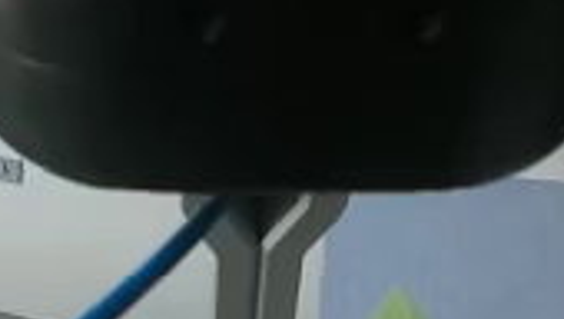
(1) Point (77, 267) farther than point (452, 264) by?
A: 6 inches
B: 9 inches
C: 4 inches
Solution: A: 6 inches
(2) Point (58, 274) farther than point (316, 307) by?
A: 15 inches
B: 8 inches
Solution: B: 8 inches
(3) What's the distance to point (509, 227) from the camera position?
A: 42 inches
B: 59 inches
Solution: A: 42 inches
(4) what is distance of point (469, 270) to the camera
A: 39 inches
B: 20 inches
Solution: A: 39 inches
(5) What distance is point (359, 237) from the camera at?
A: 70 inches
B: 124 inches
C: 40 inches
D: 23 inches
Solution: C: 40 inches
